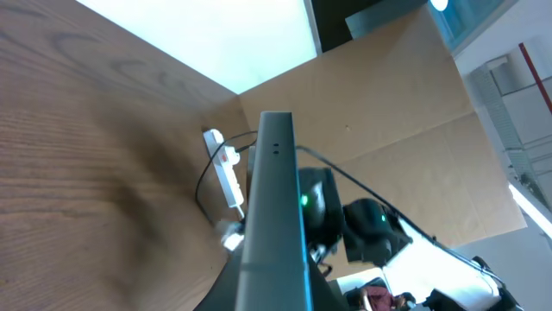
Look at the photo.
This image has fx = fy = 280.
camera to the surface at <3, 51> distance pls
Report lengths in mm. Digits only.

315

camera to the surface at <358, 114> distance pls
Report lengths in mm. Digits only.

1058

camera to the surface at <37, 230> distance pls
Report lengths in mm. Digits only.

282

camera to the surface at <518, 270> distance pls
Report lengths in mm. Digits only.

3227

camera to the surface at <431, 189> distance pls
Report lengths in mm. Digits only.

990

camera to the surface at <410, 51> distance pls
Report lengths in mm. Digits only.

1018

